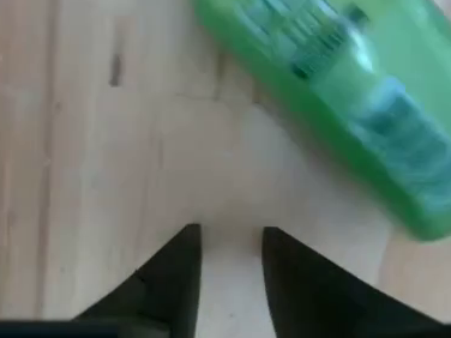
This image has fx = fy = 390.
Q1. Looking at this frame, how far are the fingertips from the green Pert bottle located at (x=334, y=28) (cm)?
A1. 6.1cm.

